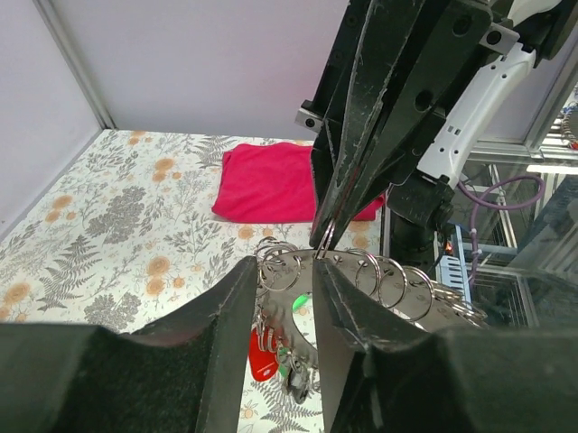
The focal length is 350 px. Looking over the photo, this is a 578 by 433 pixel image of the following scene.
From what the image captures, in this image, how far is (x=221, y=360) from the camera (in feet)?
0.23

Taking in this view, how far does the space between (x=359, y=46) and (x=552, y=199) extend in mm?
1115

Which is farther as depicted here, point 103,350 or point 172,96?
point 172,96

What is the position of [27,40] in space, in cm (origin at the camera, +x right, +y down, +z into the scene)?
(-53.6, -36.9, 70.7)

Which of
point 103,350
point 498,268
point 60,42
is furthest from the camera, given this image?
point 498,268

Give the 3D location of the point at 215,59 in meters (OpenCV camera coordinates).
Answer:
(-0.164, -0.350, 0.756)

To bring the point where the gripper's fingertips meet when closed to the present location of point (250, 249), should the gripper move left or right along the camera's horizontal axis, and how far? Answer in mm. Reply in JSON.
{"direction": "left", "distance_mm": 66}

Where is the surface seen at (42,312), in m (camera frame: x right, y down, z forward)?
(-0.396, 0.146, 0.553)

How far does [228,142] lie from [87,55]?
381mm

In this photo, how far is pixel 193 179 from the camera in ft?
2.44

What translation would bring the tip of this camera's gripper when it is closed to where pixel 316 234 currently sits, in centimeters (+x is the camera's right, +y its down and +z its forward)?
(1.6, -1.2, 1.5)

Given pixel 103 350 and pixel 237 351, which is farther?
pixel 237 351

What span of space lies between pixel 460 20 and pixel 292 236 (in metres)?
0.49

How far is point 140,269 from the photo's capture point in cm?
59.6

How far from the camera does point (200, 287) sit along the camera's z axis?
0.56 m

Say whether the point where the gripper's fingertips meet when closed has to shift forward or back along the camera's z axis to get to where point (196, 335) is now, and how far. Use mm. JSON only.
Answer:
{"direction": "back", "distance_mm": 84}

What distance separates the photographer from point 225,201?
25.78 inches

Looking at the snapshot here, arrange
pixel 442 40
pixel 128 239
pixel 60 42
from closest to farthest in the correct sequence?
pixel 442 40 < pixel 128 239 < pixel 60 42

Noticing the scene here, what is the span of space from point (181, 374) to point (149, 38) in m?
0.86

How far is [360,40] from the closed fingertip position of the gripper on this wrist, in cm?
10.5

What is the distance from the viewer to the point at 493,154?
28.90 inches

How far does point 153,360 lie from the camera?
44mm

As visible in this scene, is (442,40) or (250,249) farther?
(250,249)

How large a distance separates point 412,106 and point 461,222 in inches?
20.90

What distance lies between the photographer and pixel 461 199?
2.155 feet

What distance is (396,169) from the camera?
0.21m

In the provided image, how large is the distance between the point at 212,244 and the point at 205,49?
42.7cm
